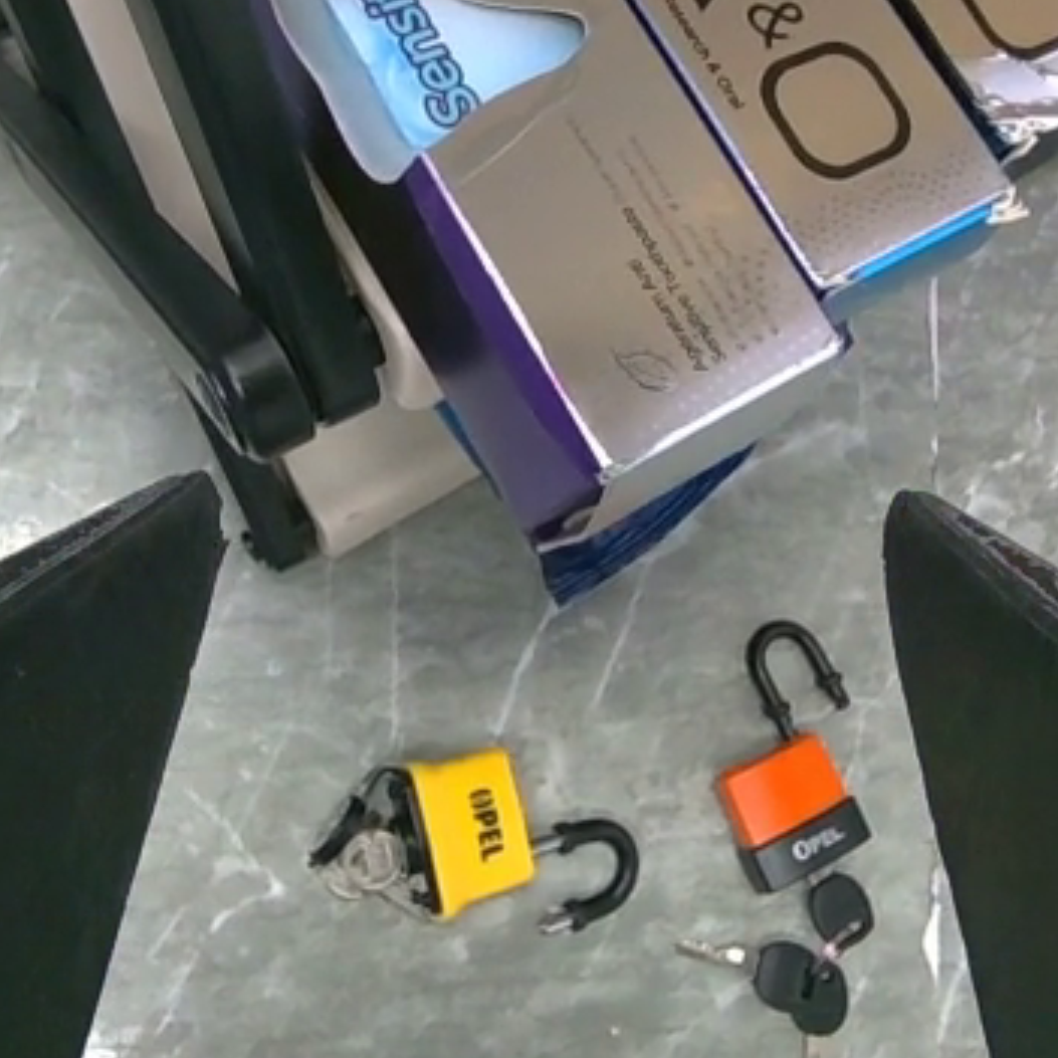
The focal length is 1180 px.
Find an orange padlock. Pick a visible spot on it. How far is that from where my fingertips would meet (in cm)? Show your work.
Where the fingertips would meet: pixel (549, 509), depth ≈ 14.9 cm
Orange padlock: pixel (791, 806), depth ≈ 41.6 cm
Ahead = object depth - fingertip depth = 41.6 - 14.9 = 26.7 cm
Right of the fingertips ≈ 7.5 cm
Down from the fingertips ≈ 13.7 cm
Straight-line distance = √(ahead² + right² + down²) = √(26.7² + 7.5² + 13.7²) = 30.9 cm
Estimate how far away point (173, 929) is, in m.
0.369
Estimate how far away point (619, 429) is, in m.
0.164
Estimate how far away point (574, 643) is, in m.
0.433
